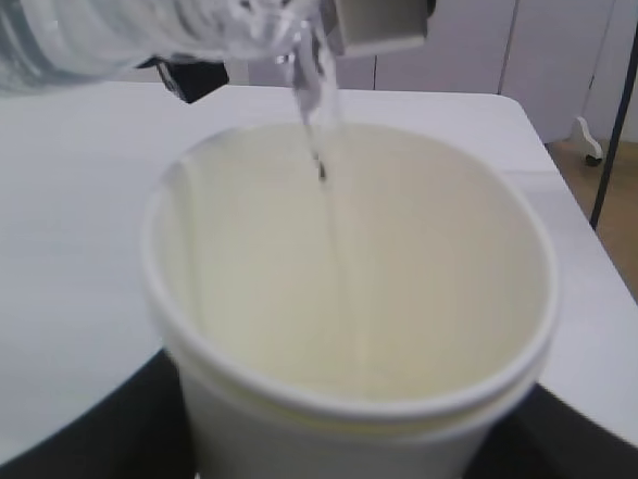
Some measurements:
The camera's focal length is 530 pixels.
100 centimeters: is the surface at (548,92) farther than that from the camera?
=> yes
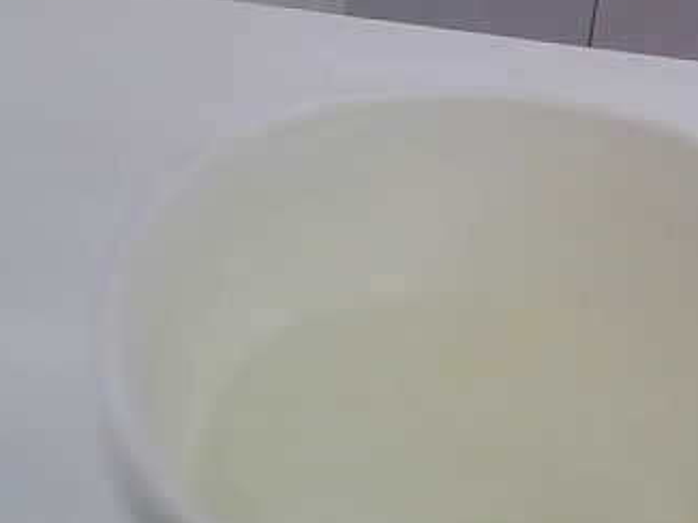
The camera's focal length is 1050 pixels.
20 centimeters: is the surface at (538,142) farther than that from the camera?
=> no
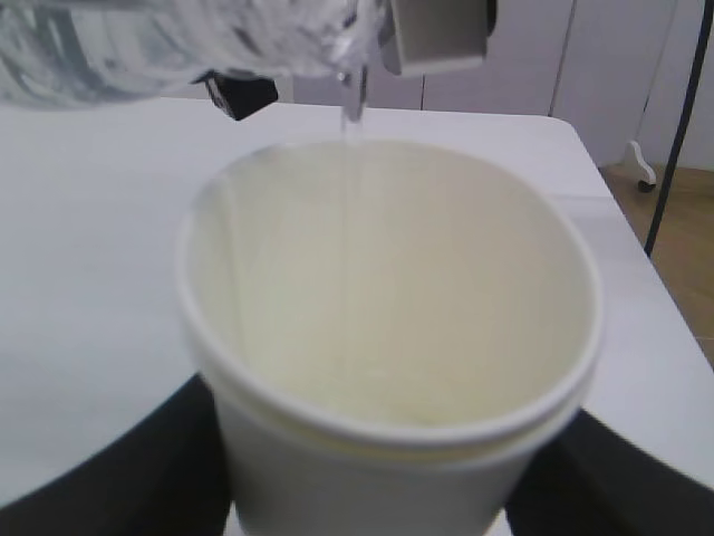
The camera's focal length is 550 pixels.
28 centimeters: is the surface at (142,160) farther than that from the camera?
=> yes
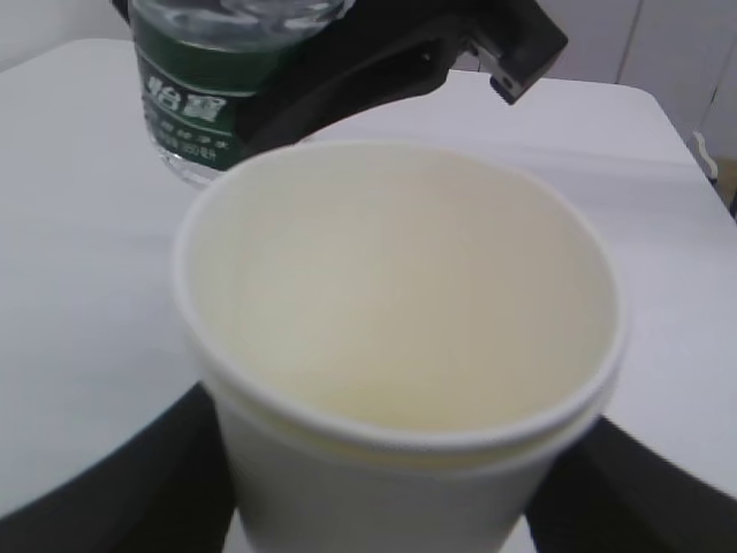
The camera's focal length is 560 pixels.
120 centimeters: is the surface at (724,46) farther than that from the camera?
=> yes
